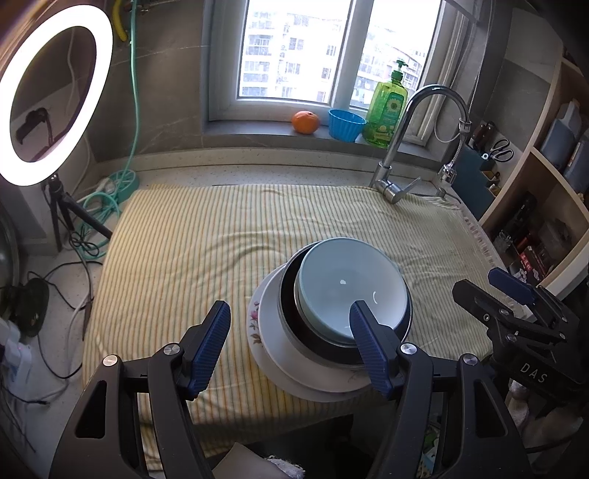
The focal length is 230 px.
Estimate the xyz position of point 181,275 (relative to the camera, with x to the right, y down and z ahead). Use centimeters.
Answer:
(-16.4, 4.6, 30.9)

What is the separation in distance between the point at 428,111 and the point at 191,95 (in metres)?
0.805

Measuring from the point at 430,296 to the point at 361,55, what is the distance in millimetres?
666

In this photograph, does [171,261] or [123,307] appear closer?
[123,307]

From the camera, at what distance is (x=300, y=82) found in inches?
21.82

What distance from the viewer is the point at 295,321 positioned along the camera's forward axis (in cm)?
18.6

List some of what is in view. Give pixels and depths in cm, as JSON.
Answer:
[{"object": "yellow striped cloth", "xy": [191, 258], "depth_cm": 32.9}]

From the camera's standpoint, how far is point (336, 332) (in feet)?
0.540

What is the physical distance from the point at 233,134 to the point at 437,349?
64.3cm

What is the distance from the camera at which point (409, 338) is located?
0.296 meters

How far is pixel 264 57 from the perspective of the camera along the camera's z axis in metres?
0.477

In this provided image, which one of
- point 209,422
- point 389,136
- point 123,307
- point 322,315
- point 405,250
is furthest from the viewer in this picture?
point 389,136

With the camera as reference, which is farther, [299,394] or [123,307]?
[123,307]

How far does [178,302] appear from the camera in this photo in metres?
0.283

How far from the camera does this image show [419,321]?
12.40 inches

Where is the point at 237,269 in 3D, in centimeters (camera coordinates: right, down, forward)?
(-8.0, 3.7, 33.3)

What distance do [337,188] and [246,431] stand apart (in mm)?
496

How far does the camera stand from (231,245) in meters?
0.354
